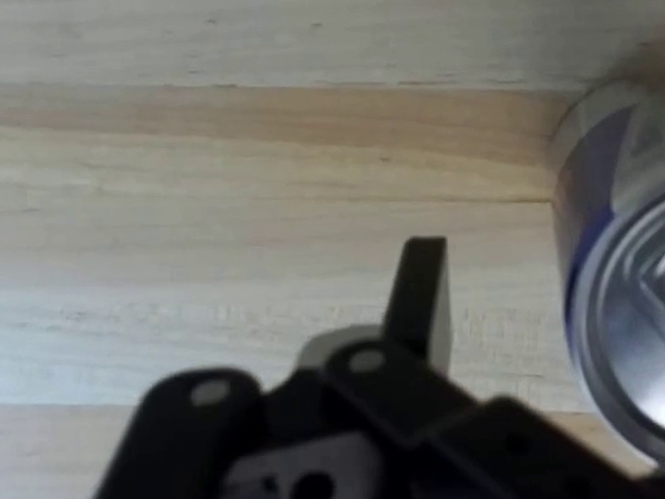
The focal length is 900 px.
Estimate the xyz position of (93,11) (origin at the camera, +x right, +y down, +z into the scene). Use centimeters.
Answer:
(-6.8, -7.0, 27.7)

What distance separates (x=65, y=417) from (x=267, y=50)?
0.450 ft

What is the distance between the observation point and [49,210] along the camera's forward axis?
298 millimetres

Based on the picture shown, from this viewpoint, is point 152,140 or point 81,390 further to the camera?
point 81,390

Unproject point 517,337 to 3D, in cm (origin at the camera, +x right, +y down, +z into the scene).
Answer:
(5.8, 2.8, 27.9)

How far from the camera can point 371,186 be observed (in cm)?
27.5

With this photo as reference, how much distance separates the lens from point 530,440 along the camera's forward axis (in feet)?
0.305

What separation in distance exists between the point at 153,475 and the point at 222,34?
189mm

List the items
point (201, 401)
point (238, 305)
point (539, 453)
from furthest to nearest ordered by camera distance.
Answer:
point (238, 305)
point (201, 401)
point (539, 453)

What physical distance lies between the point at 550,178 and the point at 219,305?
11.1 centimetres

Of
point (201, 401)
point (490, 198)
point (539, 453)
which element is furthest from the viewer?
point (490, 198)

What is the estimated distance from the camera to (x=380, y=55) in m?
0.263

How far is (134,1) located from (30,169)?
0.062 metres

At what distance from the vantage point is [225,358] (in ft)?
0.986

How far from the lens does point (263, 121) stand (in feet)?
0.905

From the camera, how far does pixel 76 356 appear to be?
310mm

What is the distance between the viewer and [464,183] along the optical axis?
0.881ft

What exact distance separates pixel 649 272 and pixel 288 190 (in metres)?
0.159

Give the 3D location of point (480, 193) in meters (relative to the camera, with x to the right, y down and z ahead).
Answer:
(0.044, -0.017, 0.268)

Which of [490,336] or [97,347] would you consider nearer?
[490,336]

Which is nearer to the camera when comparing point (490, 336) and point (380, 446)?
point (380, 446)

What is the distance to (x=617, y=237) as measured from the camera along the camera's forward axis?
5.26 inches

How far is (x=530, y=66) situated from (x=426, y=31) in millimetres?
32
